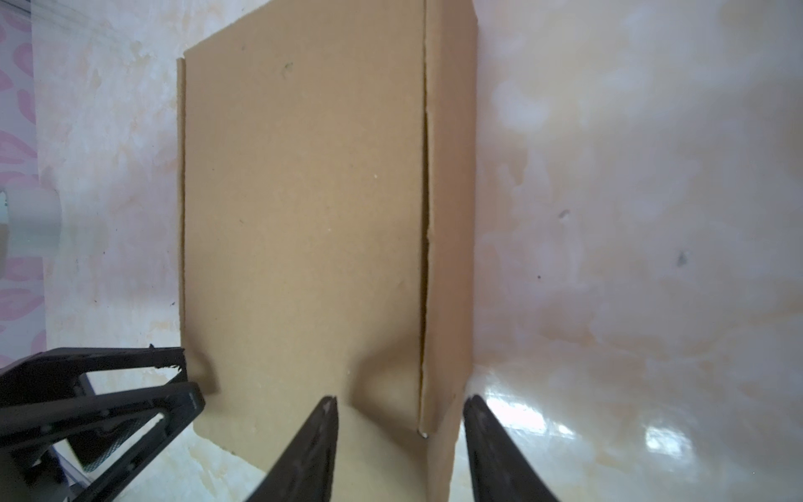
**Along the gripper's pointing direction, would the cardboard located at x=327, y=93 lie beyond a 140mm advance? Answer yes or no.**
No.

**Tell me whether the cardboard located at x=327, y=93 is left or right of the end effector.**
Left.

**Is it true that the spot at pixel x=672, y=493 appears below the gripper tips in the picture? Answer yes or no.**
Yes.

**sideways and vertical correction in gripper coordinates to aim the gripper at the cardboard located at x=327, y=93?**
Left: 25mm, up: 90mm.

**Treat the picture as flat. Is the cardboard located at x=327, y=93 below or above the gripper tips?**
Above.

